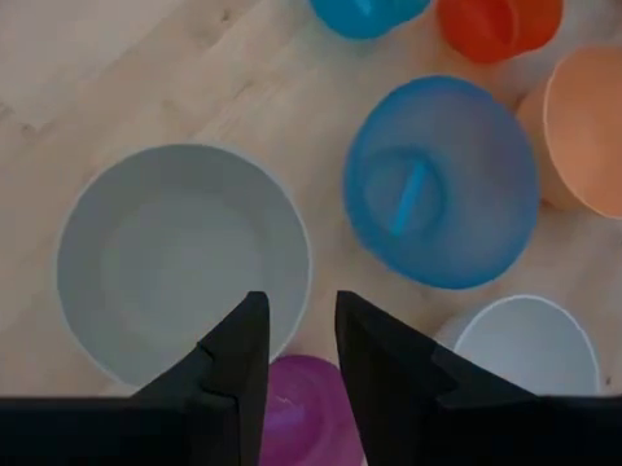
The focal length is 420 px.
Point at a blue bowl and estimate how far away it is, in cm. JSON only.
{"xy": [441, 189], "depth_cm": 39.9}
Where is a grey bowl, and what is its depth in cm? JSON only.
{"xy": [184, 237], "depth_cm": 34.0}
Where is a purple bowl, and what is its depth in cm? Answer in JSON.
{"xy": [311, 435], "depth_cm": 34.9}
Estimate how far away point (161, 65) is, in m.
0.35
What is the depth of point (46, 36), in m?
0.33
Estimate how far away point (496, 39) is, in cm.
43.5
